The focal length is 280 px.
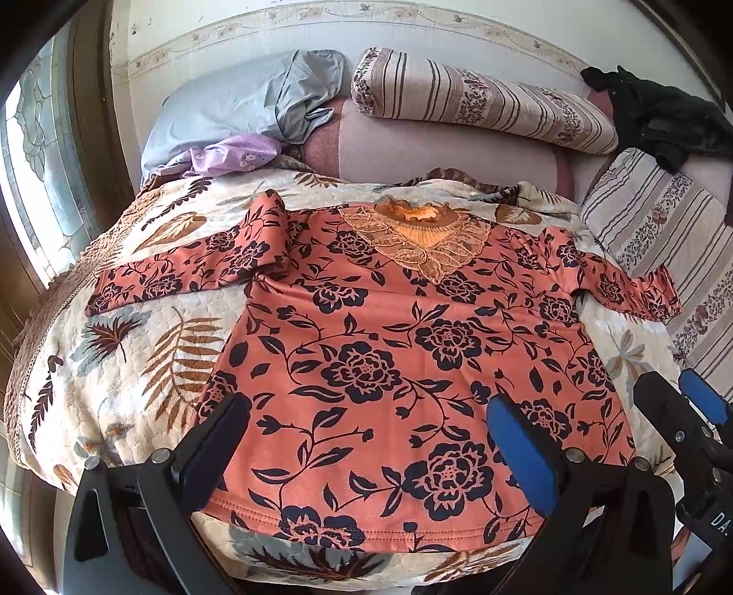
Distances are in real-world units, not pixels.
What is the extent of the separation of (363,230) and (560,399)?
1.247 ft

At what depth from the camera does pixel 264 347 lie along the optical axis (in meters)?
0.28

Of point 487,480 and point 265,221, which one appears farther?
point 265,221

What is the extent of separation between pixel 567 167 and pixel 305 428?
956 millimetres

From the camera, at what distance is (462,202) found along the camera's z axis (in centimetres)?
56.5

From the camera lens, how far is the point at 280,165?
0.61 m

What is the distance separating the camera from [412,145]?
59.8 cm

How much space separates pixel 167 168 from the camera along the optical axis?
0.54 m

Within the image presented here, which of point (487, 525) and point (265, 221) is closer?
point (487, 525)

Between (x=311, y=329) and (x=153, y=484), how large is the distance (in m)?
0.26

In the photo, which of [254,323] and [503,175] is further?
[503,175]

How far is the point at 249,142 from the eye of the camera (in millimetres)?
547

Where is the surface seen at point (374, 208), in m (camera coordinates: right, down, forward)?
(0.018, -0.201, 0.506)

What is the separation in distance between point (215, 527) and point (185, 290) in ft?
0.99

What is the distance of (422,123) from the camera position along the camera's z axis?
57.3 centimetres

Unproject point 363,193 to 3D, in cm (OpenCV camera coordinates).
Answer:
(-0.3, -26.0, 56.7)

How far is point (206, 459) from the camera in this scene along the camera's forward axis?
7.0cm

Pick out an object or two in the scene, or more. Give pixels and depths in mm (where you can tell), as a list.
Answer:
- striped cushion (660, 238)
- grey-blue pillow (238, 105): 552 mm
- purple cloth (234, 156): 528 mm
- striped rolled quilt (481, 101): 451 mm
- black garment (655, 119)
- leaf-patterned bed cover (138, 348): 264 mm
